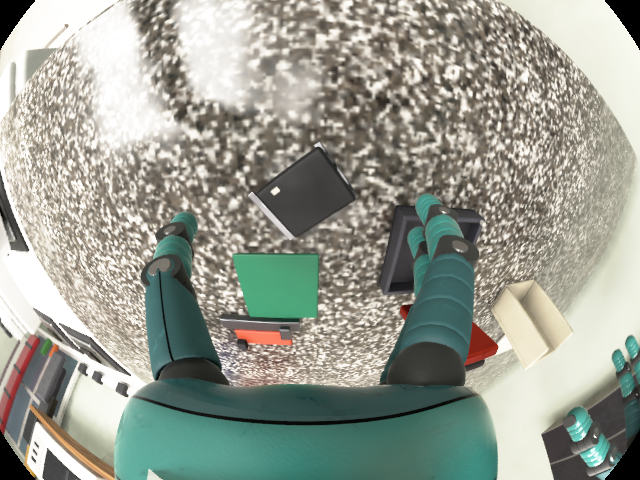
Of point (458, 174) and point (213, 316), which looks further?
point (213, 316)

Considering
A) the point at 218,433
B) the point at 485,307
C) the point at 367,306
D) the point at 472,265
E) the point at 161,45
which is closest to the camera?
the point at 218,433

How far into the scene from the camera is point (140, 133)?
0.426 ft

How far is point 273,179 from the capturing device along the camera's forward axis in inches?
6.17

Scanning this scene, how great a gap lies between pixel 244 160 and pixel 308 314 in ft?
0.586

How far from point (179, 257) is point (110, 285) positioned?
11.79 inches

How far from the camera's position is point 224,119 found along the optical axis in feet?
0.445

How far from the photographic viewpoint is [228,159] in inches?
6.01

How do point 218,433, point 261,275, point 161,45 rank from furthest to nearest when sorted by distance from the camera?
point 261,275 > point 161,45 > point 218,433

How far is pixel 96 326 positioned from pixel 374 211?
24.18 inches

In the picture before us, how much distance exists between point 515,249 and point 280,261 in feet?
0.975

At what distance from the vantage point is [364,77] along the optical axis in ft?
0.407

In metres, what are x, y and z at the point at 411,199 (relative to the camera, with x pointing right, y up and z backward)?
(0.078, 0.034, -0.178)

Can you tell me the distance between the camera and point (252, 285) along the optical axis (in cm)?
22.0

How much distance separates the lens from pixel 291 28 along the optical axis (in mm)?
102

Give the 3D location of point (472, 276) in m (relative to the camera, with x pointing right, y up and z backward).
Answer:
(0.050, -0.012, -0.061)

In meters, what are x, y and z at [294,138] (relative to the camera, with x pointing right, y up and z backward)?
(-0.018, 0.072, -0.148)

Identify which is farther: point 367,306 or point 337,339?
point 337,339

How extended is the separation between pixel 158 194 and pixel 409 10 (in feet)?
0.831

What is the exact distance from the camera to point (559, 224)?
0.200 meters

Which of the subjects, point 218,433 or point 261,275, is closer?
point 218,433

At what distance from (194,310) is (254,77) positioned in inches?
5.74

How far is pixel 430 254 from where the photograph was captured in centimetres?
8.5
